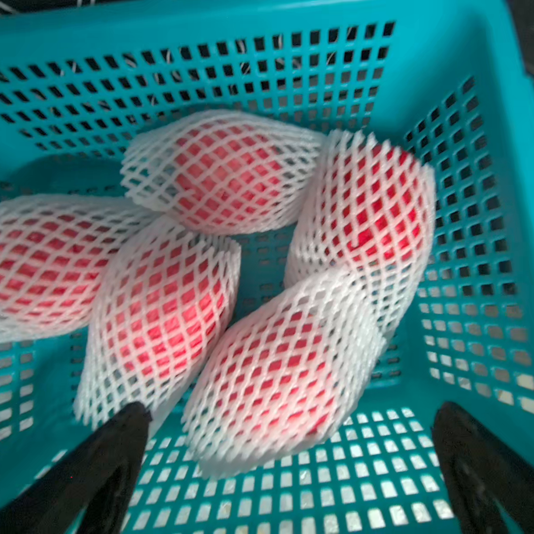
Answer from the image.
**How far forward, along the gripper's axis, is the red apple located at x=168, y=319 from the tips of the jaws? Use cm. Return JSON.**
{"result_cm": 7.2}

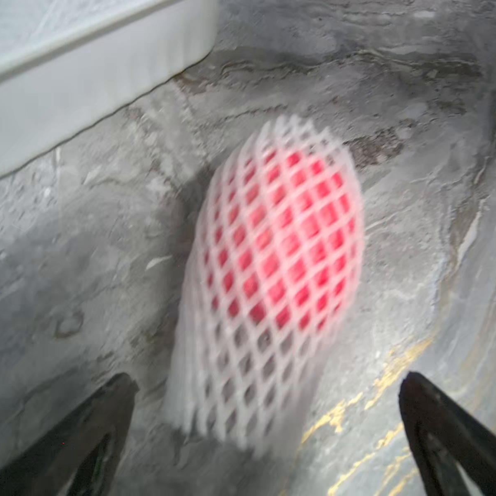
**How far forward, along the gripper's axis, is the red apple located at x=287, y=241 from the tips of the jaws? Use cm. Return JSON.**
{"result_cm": 3.9}

